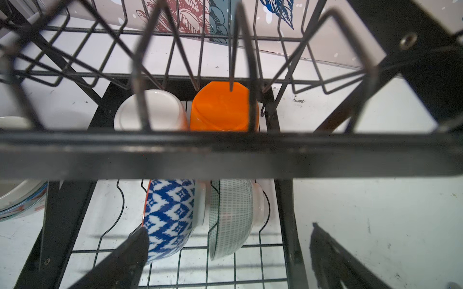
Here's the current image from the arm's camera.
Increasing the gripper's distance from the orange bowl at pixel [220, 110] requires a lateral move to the right.
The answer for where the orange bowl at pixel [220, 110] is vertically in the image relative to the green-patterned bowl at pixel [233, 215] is up.
